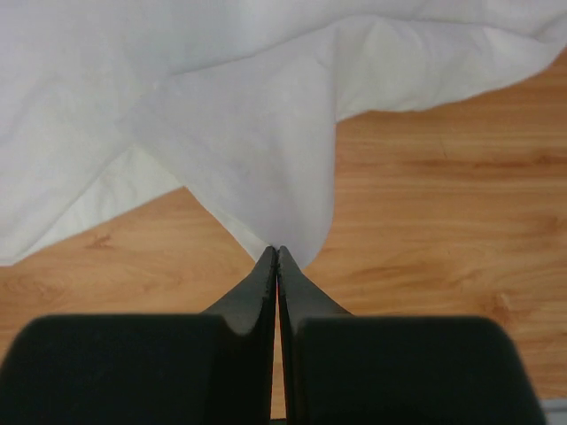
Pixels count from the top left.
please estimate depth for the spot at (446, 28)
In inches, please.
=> 9.1 in
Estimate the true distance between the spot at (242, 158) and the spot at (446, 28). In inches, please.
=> 6.5 in
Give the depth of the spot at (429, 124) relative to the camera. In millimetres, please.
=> 259 mm
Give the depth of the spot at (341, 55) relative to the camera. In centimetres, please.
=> 23.1 cm
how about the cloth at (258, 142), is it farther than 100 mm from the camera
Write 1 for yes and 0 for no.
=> 1
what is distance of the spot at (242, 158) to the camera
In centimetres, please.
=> 25.5 cm
